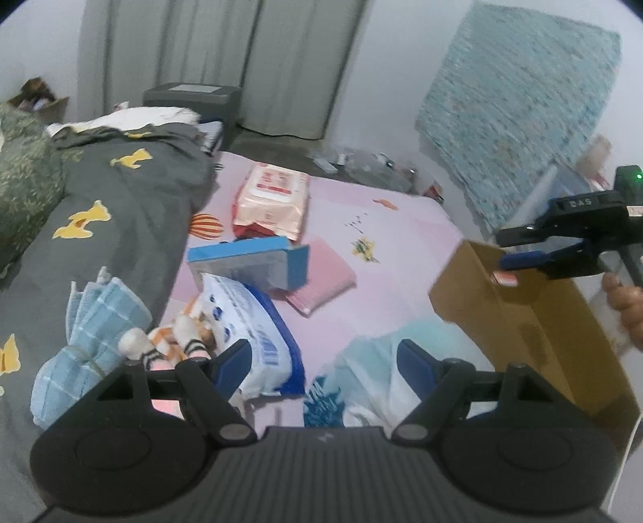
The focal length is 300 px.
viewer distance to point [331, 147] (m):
2.1
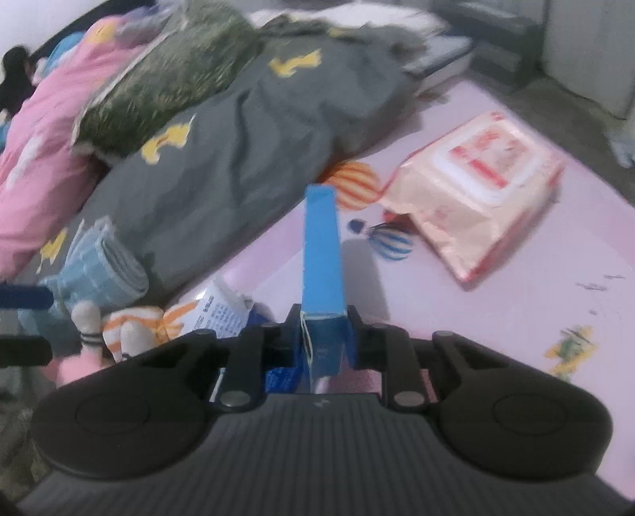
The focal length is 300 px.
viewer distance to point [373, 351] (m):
0.1
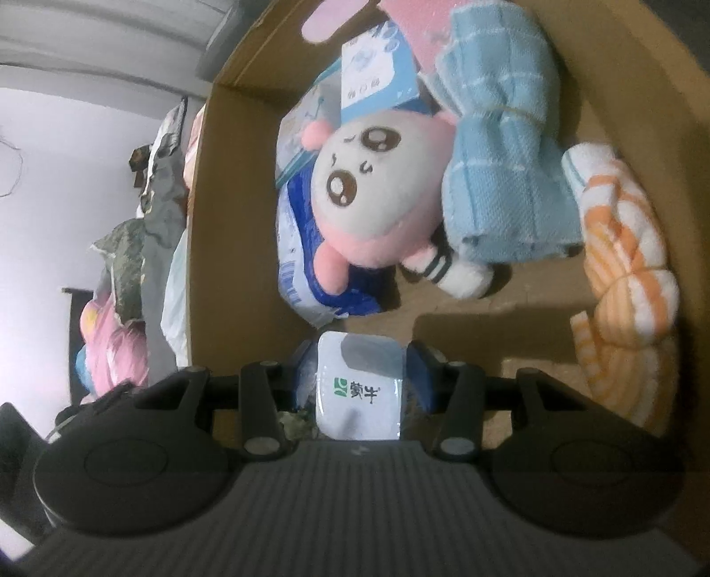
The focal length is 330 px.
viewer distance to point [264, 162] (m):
0.3
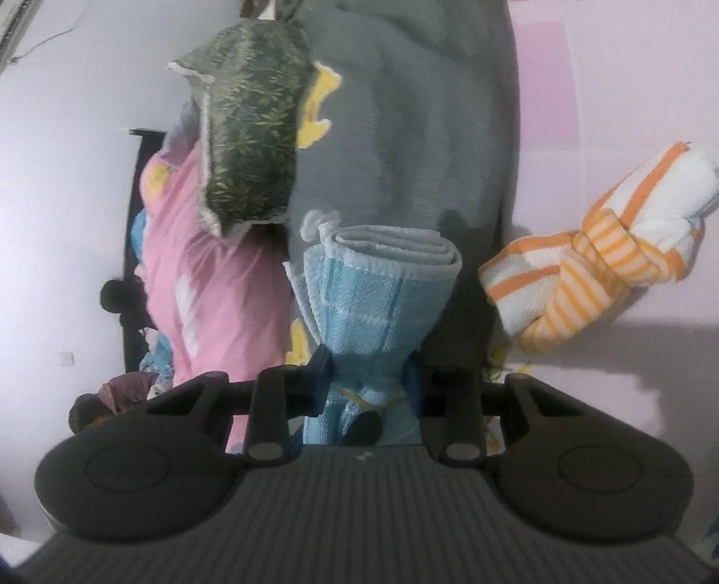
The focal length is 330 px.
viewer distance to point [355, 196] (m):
0.2
